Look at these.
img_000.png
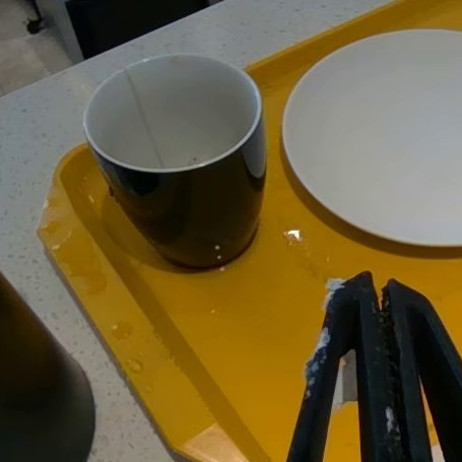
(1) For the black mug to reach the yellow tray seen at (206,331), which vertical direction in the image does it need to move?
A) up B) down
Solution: B
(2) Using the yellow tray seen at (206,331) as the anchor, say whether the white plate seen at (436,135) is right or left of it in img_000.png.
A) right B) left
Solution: A
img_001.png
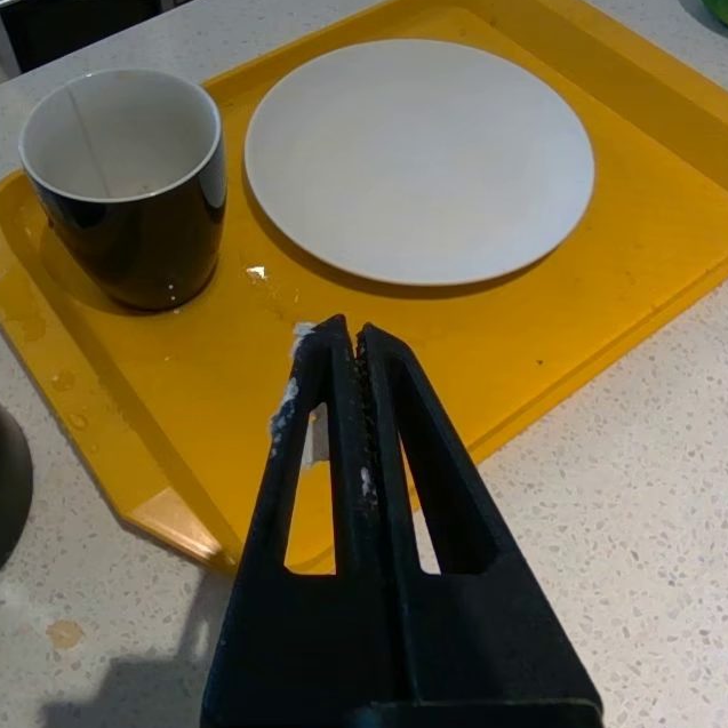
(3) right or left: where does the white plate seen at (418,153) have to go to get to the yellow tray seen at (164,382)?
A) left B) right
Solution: A
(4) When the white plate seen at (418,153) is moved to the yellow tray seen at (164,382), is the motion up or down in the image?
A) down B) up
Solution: A
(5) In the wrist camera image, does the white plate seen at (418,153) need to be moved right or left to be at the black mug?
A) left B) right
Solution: A
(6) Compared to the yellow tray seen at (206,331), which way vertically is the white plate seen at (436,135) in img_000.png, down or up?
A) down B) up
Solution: B
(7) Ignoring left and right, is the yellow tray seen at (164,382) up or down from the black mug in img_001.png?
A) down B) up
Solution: A
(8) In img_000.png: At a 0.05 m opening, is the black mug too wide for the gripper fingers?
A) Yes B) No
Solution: A
